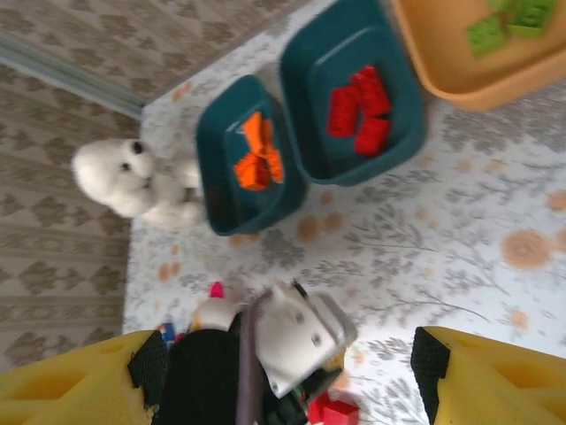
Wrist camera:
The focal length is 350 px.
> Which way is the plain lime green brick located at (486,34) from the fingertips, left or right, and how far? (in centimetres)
Something like 22 cm right.
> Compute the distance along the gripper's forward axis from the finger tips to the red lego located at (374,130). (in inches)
Looks like 15 in.
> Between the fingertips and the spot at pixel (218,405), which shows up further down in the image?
The spot at pixel (218,405) is further down in the image.
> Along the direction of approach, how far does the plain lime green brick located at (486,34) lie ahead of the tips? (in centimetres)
35 cm or so.
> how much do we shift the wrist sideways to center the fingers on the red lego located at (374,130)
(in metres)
Approximately 0.11 m right.
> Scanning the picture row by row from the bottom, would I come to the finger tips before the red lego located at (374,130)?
Yes.
